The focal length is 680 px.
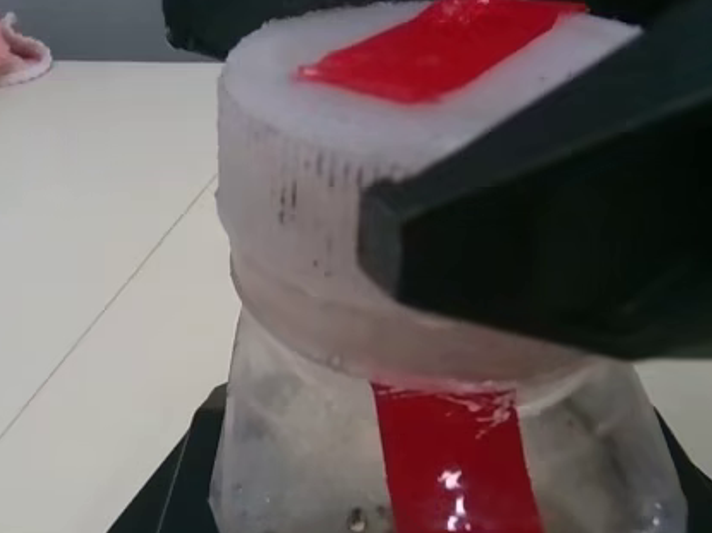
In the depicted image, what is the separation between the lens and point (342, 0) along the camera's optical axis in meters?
0.068

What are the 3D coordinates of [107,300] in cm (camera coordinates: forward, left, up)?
(34.0, 12.5, -1.7)

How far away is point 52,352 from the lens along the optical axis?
1.011ft

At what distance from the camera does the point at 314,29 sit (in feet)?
0.214

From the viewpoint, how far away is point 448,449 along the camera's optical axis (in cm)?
5.6

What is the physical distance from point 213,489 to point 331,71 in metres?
0.040

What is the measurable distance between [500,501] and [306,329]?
2.2 centimetres

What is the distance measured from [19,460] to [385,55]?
0.253 m

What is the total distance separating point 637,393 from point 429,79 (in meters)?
0.036

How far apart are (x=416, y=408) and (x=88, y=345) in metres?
0.284

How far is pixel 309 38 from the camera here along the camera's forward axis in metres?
0.064

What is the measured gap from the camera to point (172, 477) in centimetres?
6.6

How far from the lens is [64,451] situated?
25.6 cm

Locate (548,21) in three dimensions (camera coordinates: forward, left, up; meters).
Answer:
(0.063, -0.017, 0.022)

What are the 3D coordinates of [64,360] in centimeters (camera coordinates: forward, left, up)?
(30.3, 13.2, -4.3)

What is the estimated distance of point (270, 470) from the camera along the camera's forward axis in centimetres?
6.1

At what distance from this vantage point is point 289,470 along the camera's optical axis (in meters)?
0.060
